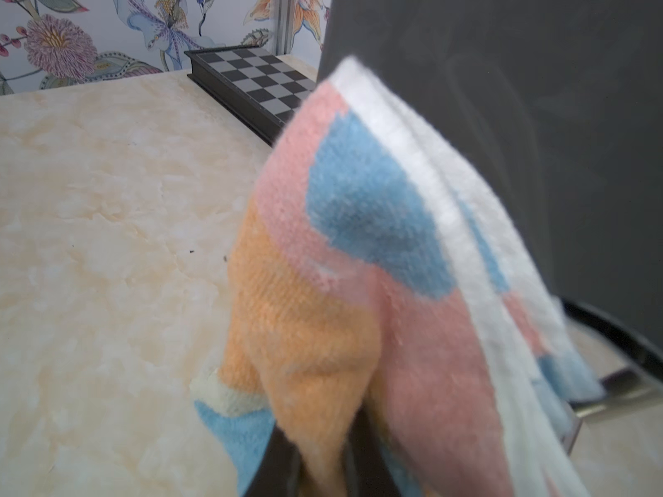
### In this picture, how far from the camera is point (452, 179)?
Point (452, 179) sits about 6.2 cm away.

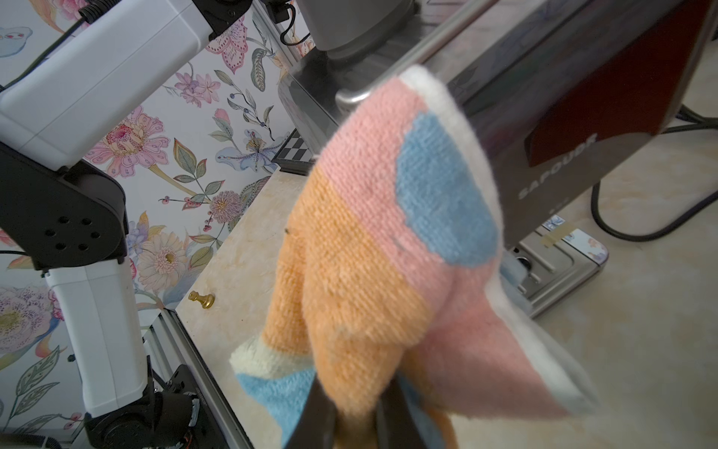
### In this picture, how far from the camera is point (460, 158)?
Point (460, 158) sits about 5.8 cm away.

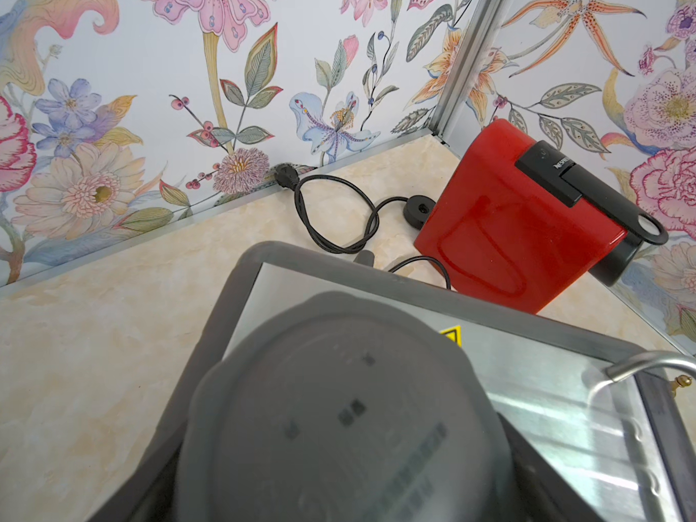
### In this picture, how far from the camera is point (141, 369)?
Point (141, 369) sits about 36.6 cm away.

